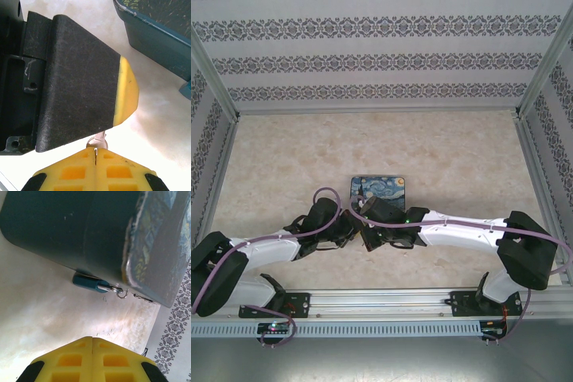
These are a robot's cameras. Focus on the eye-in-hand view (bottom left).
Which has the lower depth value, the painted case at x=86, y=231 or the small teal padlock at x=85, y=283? The painted case.
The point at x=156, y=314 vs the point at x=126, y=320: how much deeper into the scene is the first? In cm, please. 27.8 centimetres.
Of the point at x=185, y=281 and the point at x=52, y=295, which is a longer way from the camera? The point at x=185, y=281.
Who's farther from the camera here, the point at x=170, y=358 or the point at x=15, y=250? The point at x=170, y=358.
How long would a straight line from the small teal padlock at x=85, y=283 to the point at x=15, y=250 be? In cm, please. 6.1 centimetres.
